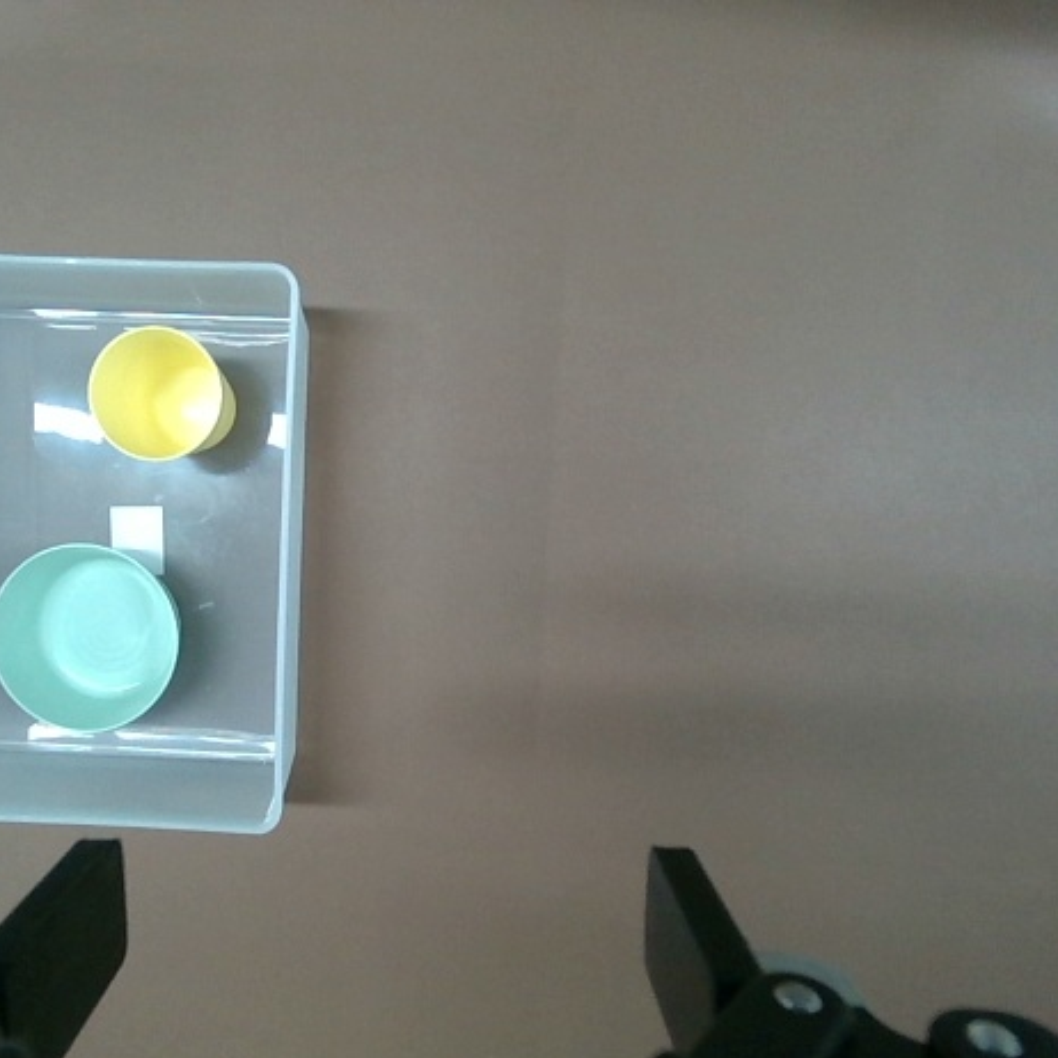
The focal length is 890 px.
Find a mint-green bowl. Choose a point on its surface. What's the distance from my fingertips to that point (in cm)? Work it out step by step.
Where the fingertips would meet: pixel (388, 895), depth ≈ 16.4 cm
Mint-green bowl: pixel (83, 624), depth ≈ 59.8 cm
Ahead = object depth - fingertip depth = 59.8 - 16.4 = 43.4 cm
Right of the fingertips ≈ -23.3 cm
Down from the fingertips ≈ -1.9 cm
Total distance = √(ahead² + right² + down²) = √(43.4² + (-23.3)² + (-1.9)²) = 49.3 cm
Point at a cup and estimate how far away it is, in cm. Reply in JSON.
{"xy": [159, 395], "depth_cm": 58.3}
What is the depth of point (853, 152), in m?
0.577
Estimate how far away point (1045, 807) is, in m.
0.606
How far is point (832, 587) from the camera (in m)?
0.596
